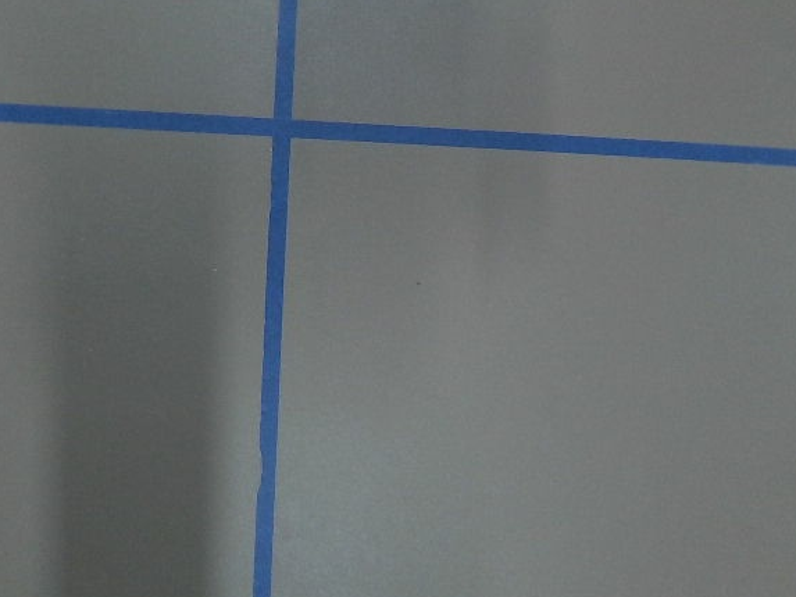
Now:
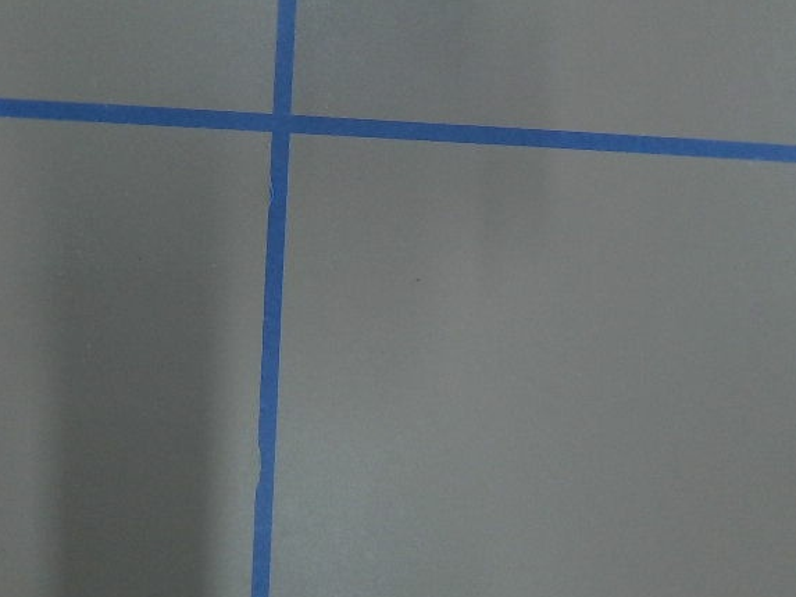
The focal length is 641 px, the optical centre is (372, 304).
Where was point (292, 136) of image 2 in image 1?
[293, 141]
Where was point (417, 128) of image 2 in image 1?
[417, 132]
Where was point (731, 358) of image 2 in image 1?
[730, 361]
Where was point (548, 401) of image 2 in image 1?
[547, 404]
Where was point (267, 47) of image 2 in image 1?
[268, 53]
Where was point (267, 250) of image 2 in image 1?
[268, 254]
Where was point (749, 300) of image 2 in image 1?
[748, 303]
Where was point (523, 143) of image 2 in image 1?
[522, 147]
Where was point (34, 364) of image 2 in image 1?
[36, 368]
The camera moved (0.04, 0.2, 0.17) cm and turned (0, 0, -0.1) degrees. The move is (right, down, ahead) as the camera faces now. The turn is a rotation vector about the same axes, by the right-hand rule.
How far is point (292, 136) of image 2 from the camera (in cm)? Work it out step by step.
Same point in image 1: (293, 141)
Lens distortion: small
With the camera's turn undone = (293, 141) rotated by (0, 0, 0.1) degrees = (293, 141)
Shift in y = 141 - 136 = 5 px, too small to triangulate
Depth ≈ 36.0 cm
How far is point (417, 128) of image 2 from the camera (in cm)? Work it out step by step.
Same point in image 1: (417, 132)
Lens distortion: small
With the camera's turn undone = (417, 132) rotated by (0, 0, 0.1) degrees = (417, 132)
Shift in y = 132 - 128 = 4 px, too small to triangulate
Depth ≈ 36.3 cm
